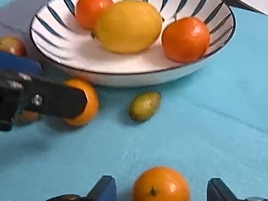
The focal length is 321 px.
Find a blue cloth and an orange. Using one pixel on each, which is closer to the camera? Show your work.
Blue cloth: pixel (244, 118), depth ≈ 23.3 cm
Orange: pixel (160, 194), depth ≈ 13.3 cm
Compare the depths: 13.3 < 23.3
Closer to the camera: orange
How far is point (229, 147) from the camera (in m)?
0.21
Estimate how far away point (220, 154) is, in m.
0.21
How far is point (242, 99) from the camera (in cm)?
24.9
